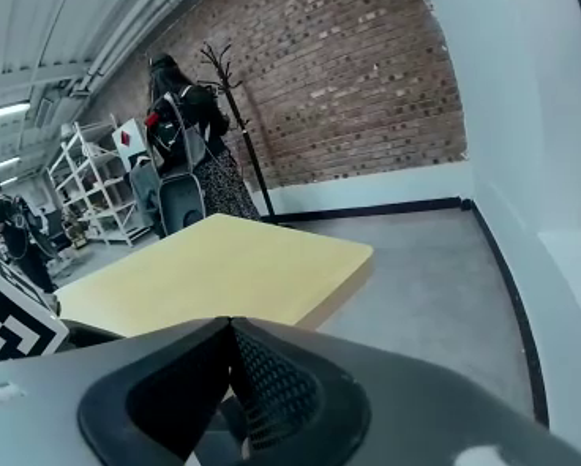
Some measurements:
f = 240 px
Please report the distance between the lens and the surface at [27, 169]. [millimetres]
Depth: 2897 millimetres.
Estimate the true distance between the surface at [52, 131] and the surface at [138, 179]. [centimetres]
That's roughly 370.1 centimetres.
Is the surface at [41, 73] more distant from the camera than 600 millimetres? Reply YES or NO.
YES.
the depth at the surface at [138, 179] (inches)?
Around 68.6 inches.
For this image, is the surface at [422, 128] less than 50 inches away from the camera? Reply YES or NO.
NO.
